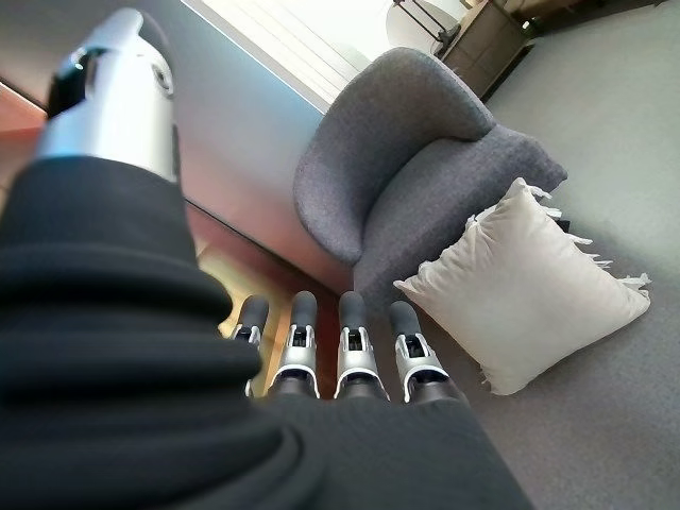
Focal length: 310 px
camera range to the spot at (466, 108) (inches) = 33.8
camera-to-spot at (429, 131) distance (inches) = 45.2
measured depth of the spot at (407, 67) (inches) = 39.3
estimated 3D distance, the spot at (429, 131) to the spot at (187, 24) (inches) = 41.0
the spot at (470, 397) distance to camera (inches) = 35.8
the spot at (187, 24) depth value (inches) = 49.2
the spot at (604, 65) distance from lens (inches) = 46.4
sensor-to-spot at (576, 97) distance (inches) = 48.1
